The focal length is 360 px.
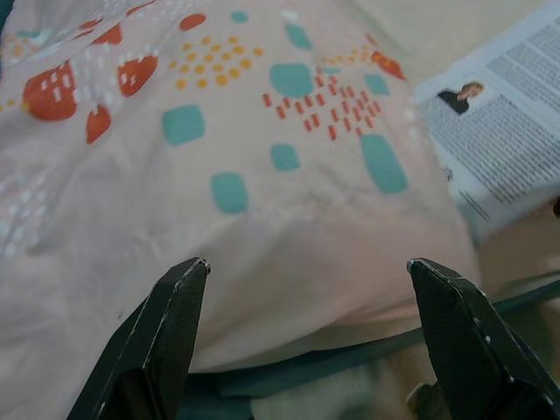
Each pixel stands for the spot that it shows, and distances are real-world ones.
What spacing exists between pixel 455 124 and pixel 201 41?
0.214 m

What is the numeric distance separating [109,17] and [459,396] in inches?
13.64

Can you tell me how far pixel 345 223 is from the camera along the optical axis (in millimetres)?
190

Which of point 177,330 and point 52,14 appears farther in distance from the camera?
point 52,14

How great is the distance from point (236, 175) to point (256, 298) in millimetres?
67

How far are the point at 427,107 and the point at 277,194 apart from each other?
0.680 feet

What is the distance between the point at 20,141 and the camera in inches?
8.73

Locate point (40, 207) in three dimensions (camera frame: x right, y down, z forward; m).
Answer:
(-0.142, -0.001, 0.208)

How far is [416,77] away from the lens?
342 millimetres

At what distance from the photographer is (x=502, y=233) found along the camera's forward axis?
27.7 cm

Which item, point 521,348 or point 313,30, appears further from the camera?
point 313,30

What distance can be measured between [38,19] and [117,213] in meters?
0.325

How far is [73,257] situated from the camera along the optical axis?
197mm

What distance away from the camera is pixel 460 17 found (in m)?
0.364

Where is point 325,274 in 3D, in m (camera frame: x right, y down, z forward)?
(0.023, 0.035, 0.194)

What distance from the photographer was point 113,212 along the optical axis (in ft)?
0.641

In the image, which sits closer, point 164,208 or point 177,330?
point 177,330

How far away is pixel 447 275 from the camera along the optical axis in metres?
0.095

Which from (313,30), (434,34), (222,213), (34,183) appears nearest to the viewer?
(222,213)

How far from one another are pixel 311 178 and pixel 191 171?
63 millimetres

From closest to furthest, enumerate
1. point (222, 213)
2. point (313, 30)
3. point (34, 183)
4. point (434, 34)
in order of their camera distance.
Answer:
point (222, 213) → point (34, 183) → point (313, 30) → point (434, 34)

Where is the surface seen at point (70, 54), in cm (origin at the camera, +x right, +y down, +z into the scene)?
(-14.9, -10.9, 24.9)

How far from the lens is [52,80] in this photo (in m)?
0.232
